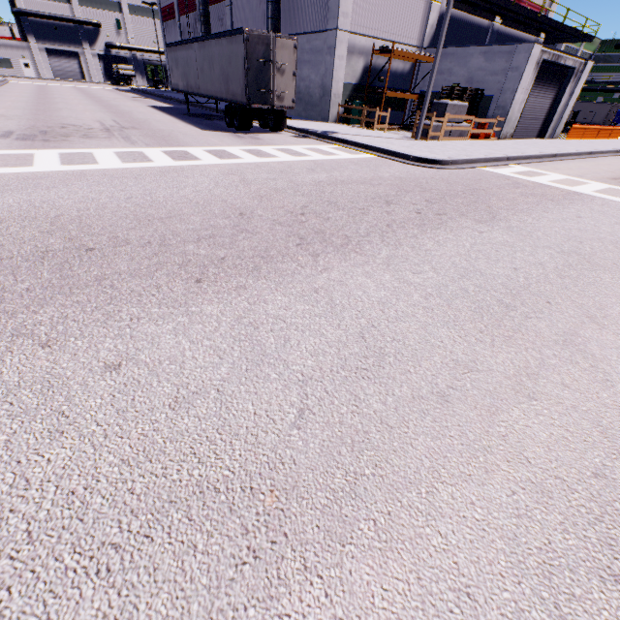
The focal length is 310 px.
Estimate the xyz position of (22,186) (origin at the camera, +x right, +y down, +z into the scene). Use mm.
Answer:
(-5889, -2532, 6355)

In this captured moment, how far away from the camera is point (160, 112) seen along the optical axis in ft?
70.2

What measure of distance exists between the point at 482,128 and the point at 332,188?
17.5 metres

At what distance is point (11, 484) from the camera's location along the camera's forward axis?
6.05 ft

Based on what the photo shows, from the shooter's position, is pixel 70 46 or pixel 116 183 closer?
pixel 116 183

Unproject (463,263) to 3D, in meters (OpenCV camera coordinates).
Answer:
(2.43, -0.74, 4.90)

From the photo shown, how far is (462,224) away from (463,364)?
452cm

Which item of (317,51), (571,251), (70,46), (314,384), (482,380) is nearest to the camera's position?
(314,384)

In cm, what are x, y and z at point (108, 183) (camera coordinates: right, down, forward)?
(-454, -284, 696)

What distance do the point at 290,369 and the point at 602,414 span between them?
8.76ft

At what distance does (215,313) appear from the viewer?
11.0ft

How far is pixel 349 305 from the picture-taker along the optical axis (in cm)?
367

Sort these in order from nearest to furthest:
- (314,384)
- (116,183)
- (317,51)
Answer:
1. (314,384)
2. (116,183)
3. (317,51)

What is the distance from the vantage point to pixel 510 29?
1060 inches

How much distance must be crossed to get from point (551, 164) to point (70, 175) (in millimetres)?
19292

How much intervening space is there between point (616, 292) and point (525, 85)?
21749 millimetres

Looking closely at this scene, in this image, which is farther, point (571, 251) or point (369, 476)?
point (571, 251)

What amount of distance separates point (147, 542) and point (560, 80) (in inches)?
1274

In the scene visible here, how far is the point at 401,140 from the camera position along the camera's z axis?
627 inches

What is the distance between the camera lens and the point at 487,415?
2.52 metres

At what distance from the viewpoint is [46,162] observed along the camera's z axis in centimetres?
809

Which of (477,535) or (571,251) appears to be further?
(571,251)

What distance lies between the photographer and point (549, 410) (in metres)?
2.61
